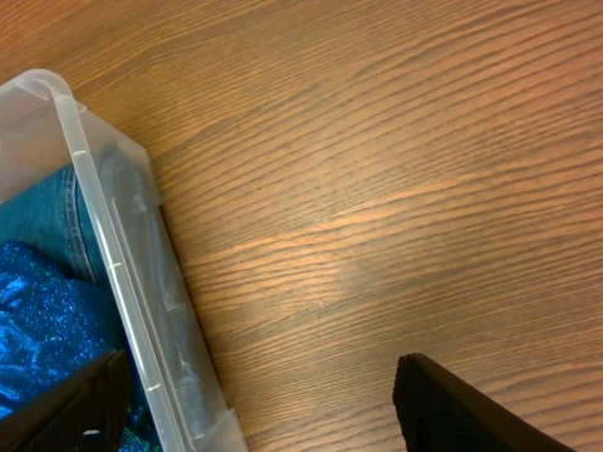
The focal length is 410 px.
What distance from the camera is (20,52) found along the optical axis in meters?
0.43

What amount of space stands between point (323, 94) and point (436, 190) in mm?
130

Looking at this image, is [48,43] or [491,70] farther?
[48,43]

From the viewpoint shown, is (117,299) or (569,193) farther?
(569,193)

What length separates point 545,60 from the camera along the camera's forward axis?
1.128 feet

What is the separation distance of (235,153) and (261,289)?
12.9 centimetres

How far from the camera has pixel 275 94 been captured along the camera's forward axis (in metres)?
0.38

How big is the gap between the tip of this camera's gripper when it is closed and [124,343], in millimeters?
232

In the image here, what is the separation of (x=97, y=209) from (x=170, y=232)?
135mm

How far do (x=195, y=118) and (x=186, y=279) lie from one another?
0.16 m

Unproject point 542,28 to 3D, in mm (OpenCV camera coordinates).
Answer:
(192, -159, 345)

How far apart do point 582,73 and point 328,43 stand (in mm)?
203

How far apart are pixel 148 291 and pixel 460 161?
0.28 meters

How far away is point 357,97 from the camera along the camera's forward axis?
0.37m

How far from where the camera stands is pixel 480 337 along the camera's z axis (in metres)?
0.34

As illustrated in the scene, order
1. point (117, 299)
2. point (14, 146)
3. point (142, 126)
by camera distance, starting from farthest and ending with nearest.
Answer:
point (142, 126) → point (14, 146) → point (117, 299)

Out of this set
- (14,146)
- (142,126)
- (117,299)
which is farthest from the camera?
(142,126)

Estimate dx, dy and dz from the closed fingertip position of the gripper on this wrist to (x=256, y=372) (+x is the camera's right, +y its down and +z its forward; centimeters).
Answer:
(-3.2, 9.9, 27.5)

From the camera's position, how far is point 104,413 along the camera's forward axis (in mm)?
78

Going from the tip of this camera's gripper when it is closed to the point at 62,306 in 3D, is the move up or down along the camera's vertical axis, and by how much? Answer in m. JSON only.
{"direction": "down", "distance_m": 0.024}

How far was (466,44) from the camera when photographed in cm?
35.4

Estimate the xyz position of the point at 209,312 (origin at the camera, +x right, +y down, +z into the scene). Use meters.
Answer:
(-0.088, 0.081, 0.379)

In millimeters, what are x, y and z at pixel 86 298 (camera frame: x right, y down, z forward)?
(-158, 53, 283)

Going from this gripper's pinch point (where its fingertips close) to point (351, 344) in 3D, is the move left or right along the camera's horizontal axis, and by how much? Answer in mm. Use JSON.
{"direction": "right", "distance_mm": 51}

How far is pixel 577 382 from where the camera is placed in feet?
1.08

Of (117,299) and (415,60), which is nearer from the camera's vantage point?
(117,299)

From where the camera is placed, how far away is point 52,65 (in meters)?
0.42
